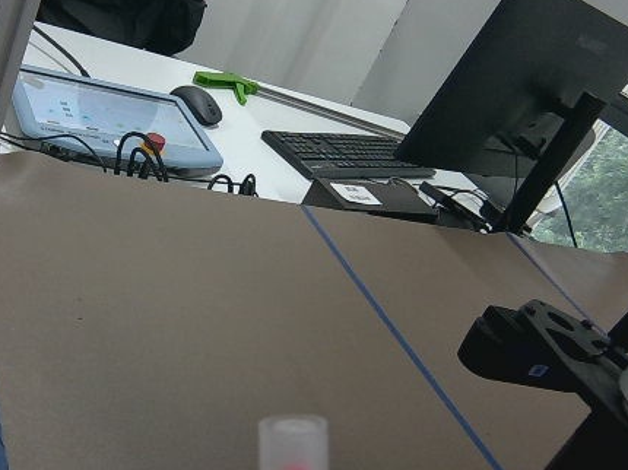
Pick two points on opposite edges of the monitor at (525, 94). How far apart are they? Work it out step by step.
Actual span ≈ 31.0 cm
Edges: (469, 173), (590, 6)
Apparent span = sqrt((590 - 469)^2 + (173 - 6)^2) = 206 px
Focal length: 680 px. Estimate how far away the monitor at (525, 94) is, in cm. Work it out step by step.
Distance from the camera = focal length * actual span / apparent span = 680 * 31.0 / 206 = 102.3 cm
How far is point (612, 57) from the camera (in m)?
1.15
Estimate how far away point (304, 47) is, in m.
2.63
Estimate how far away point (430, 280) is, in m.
0.80
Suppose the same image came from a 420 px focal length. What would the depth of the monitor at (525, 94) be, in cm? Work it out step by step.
Distance from the camera = focal length * actual span / apparent span = 420 * 31.0 / 206 = 63.2 cm
